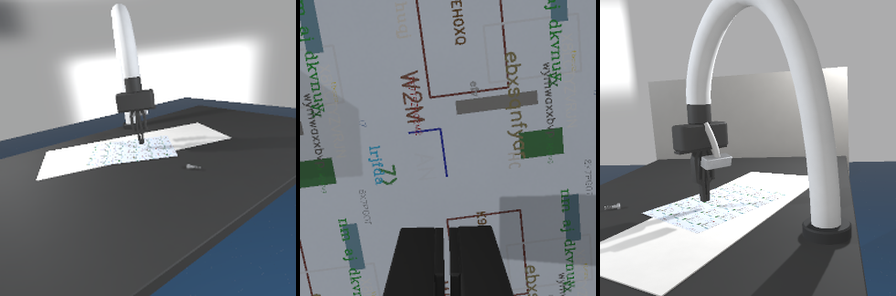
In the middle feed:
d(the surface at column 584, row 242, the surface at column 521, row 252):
1.5 centimeters.
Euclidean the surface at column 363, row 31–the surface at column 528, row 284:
7.1 centimeters.
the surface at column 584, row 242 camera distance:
12.0 centimeters.
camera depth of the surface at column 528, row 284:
12.3 centimeters.
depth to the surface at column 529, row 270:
12.2 centimeters.
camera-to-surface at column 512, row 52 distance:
10.6 centimeters.
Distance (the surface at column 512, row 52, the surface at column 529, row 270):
5.3 centimeters.
